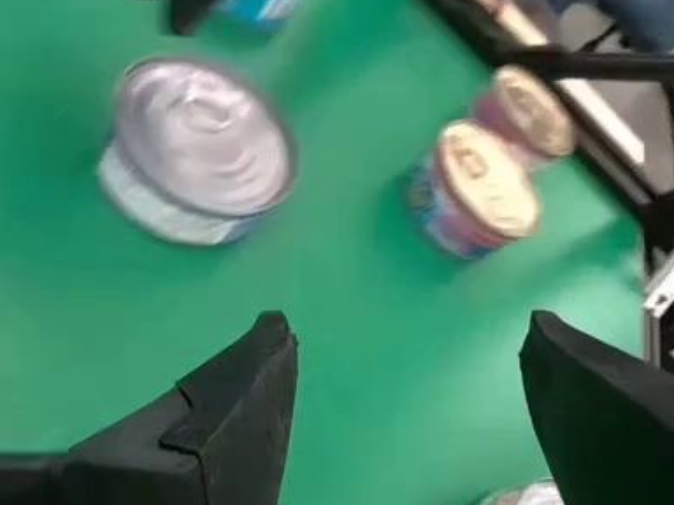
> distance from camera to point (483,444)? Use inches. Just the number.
12.2
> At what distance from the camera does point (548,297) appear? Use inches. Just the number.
16.3
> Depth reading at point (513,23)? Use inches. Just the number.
23.9
